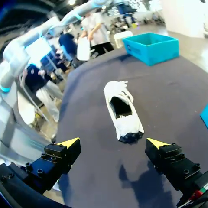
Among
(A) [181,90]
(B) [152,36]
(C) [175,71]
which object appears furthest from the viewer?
(B) [152,36]

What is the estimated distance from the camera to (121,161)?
248 mm

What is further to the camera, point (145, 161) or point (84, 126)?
point (84, 126)

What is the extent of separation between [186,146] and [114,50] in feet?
3.37

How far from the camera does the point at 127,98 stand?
0.925 feet

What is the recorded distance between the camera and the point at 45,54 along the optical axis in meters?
1.46

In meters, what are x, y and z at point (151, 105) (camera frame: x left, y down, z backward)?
(-0.188, 0.005, -0.324)

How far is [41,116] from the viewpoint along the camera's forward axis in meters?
2.26

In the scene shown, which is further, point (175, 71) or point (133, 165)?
point (175, 71)

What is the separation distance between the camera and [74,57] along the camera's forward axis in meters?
2.63

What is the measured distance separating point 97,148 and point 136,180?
0.18m

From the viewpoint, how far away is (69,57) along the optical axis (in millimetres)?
2718

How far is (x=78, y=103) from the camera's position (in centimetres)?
52.5

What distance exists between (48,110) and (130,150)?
5.764 feet

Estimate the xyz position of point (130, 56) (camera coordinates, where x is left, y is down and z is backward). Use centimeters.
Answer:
(-20.6, -39.8, -65.6)

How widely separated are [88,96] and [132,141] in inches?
13.84

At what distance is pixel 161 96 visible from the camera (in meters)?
0.33
